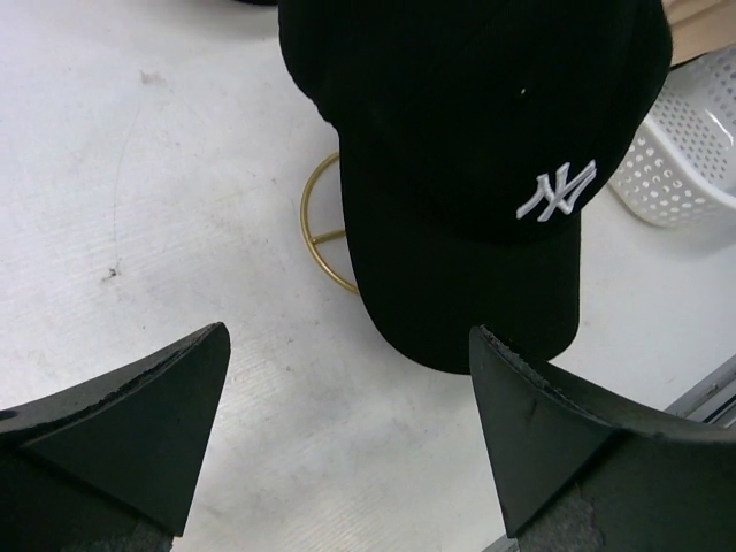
* **pixel <381, 173> depth (from camera):** 212 mm
* **depth margin pixel <85, 370> over the white embroidered logo at <560, 194>:** 92 mm
* **pixel <565, 83> or pixel <427, 277> nearer camera:** pixel <565, 83>
* **pixel <317, 462>-pixel <39, 449> closer to camera:** pixel <39, 449>
* **depth reading for pixel <223, 289>:** 327 mm
